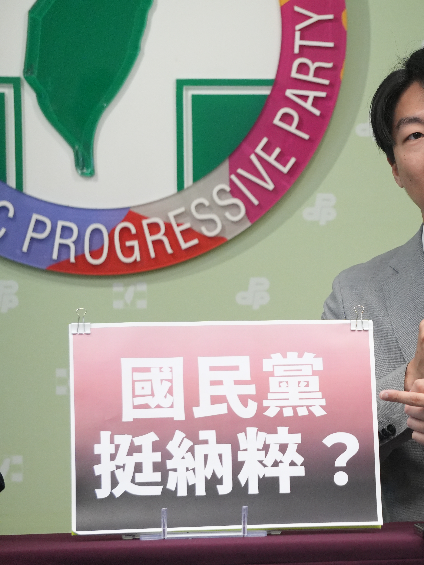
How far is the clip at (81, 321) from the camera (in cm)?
494.5
